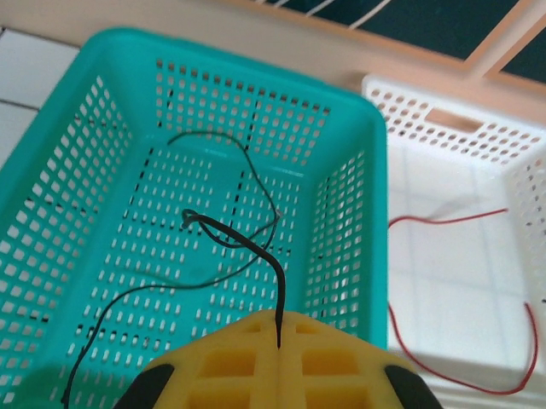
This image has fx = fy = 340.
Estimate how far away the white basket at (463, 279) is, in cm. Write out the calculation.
Real size ≈ 28.9 cm
Opposite edges: (454, 100), (454, 375)
Apparent size = 375 − 100 = 275 px
Depth = focal length × real size ÷ apparent size = 340 × 28.9 ÷ 275 = 35.7 cm
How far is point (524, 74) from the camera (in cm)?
36.8
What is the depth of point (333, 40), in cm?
35.7
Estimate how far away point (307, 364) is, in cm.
7.1
